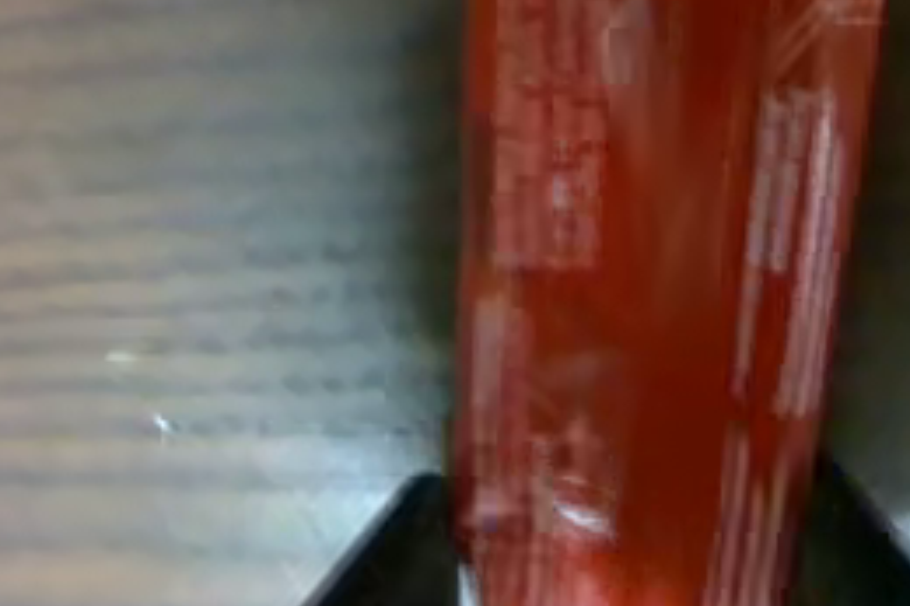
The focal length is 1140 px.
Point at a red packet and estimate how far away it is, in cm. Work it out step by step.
Pixel: (663, 225)
Endpoints: (468, 140), (863, 151)
Apparent size = √((863 - 468)² + (151 - 140)²) = 395 px
Actual size ≈ 2.7 cm
Distance = focal length · actual size / apparent size = 1140 · 2.7 / 395 = 7.8 cm
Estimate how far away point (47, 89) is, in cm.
9.4
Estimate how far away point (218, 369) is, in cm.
10.0
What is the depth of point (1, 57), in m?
0.094
